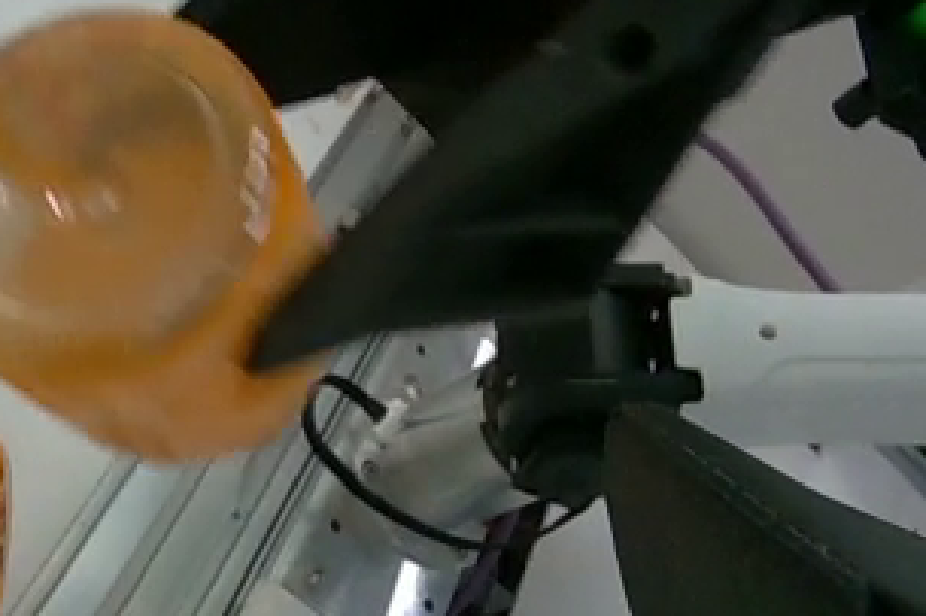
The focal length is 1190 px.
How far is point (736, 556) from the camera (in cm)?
10.6
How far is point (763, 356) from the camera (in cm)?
45.8
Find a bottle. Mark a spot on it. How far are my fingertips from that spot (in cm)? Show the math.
Where the fingertips would meet: pixel (243, 429), depth ~ 14.9 cm
Bottle: pixel (104, 198), depth ~ 19.2 cm
Forward = object depth - fingertip depth = 19.2 - 14.9 = 4.3 cm
Right of the fingertips ~ -2.4 cm
Down from the fingertips ~ -3.3 cm
Distance = sqrt(forward**2 + right**2 + down**2) = sqrt(4.3**2 + (-2.4)**2 + (-3.3)**2) = 5.9 cm
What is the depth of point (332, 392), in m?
0.581
